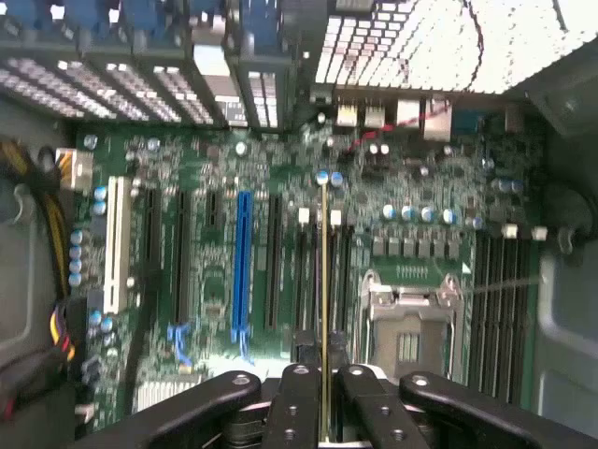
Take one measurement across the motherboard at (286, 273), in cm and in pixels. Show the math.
Physical span ≈ 27.4 cm
Opposite edges: (70, 277), (475, 270)
Span in the image = √((475 − 70)² + (277 − 270)²) = 405 px
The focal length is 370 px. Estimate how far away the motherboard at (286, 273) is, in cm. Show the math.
Distance from the camera = focal length × physical span / span in the image = 370 × 27.4 / 405 = 25.0 cm
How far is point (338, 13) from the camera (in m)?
0.12
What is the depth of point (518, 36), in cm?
14.8
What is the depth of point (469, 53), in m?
0.17
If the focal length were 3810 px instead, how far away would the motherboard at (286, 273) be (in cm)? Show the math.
Distance from the camera = focal length × physical span / span in the image = 3810 × 27.4 / 405 = 257.8 cm
